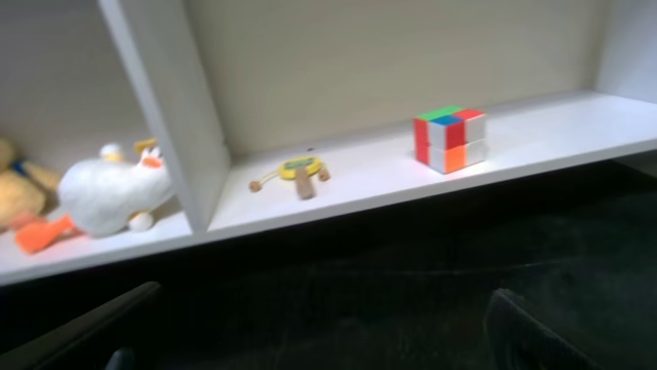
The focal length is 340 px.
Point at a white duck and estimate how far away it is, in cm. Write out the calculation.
Position in the image: (108, 195)
Edges: (84, 162), (98, 236)
Apparent span = sqrt((98 - 84)^2 + (236 - 162)^2) = 75 px
Actual span ≈ 7.4 cm
Distance from the camera = focal length * actual span / apparent span = 340 * 7.4 / 75 = 33.5 cm
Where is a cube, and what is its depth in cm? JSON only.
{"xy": [450, 139], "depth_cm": 30.7}
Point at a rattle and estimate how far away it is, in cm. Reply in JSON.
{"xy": [298, 176], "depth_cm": 35.7}
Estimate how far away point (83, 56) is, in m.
0.40
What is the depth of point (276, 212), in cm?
31.8
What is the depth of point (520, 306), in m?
0.09
